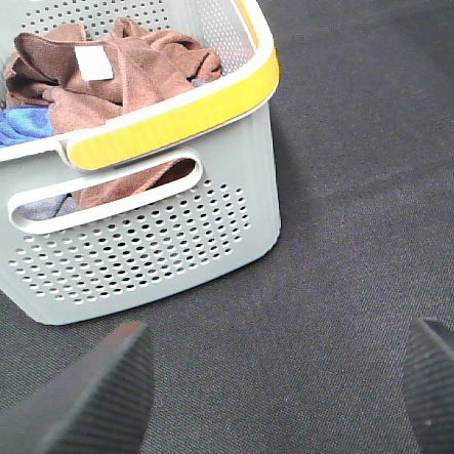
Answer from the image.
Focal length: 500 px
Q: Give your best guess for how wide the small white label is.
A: 0.03 m
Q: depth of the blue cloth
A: 0.48 m
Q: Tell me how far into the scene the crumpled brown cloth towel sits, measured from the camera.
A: 0.46 m
